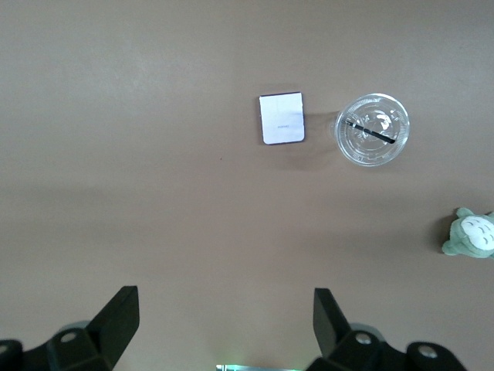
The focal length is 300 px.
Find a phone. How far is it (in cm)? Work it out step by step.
Location: (281, 118)
Edge pixels: (280, 93), (285, 143)
Apparent size = √((285 - 280)² + (143 - 93)²) = 50 px
Actual size ≈ 8.8 cm
Distance = focal length × actual size / apparent size = 300 × 8.8 / 50 = 52.8 cm
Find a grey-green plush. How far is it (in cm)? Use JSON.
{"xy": [471, 233], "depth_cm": 51.0}
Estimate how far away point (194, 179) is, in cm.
57.8
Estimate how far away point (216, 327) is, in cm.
64.9
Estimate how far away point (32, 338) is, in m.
0.680
